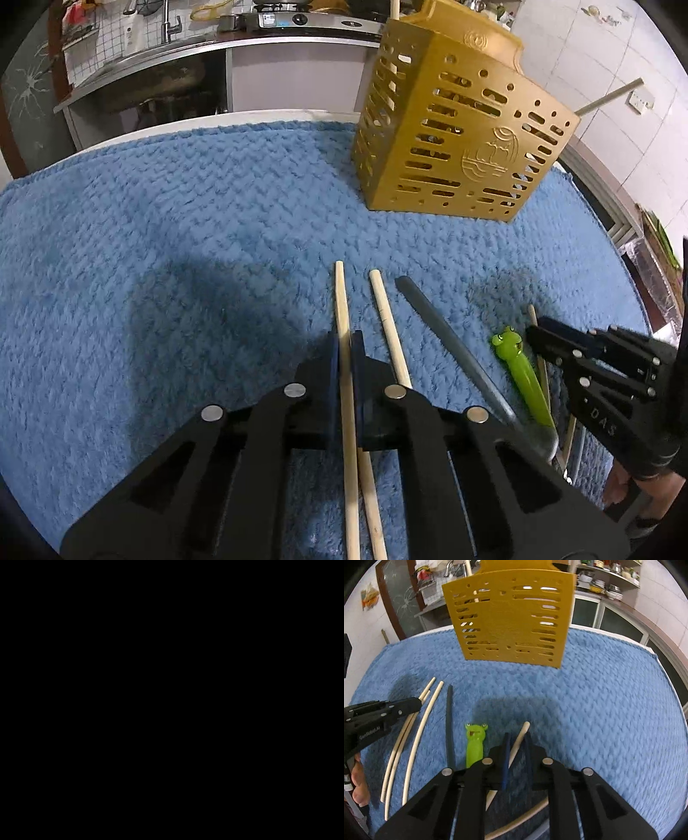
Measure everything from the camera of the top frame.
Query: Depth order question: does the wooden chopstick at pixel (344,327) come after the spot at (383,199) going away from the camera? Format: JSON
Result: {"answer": false}
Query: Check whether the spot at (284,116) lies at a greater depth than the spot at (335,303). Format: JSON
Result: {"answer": true}
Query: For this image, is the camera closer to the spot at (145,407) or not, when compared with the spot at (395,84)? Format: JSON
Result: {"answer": true}
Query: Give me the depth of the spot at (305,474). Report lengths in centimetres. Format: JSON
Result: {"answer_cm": 9.3}
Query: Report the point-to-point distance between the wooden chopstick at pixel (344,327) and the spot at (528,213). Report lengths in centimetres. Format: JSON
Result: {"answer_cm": 25.4}
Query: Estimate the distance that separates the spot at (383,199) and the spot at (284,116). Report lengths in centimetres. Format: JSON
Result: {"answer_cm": 15.9}
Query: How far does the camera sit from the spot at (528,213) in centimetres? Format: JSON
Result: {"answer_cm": 24.1}
